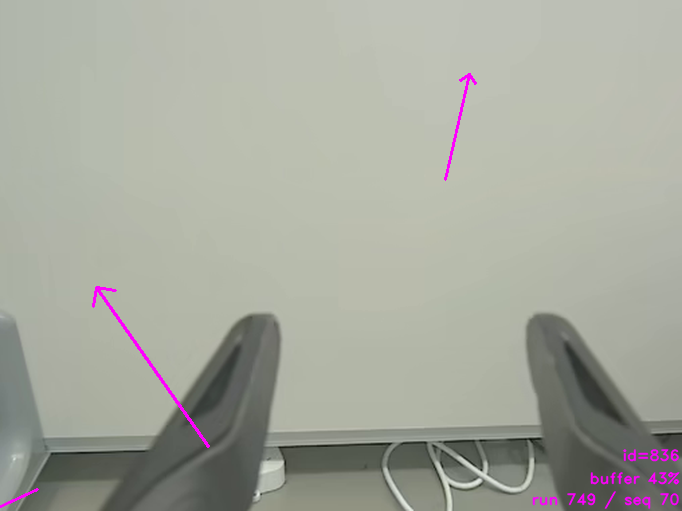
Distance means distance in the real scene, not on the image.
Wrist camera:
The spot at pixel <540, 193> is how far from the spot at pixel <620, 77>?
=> 136 millimetres.
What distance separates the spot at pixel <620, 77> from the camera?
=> 620 millimetres.
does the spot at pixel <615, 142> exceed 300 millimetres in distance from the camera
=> Yes.
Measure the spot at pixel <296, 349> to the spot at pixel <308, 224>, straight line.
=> 146 millimetres.
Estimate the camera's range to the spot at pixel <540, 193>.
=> 665 millimetres.
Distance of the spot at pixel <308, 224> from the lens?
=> 675 millimetres.
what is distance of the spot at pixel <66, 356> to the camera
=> 731 millimetres.
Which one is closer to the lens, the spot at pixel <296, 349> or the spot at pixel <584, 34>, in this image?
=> The spot at pixel <584, 34>.
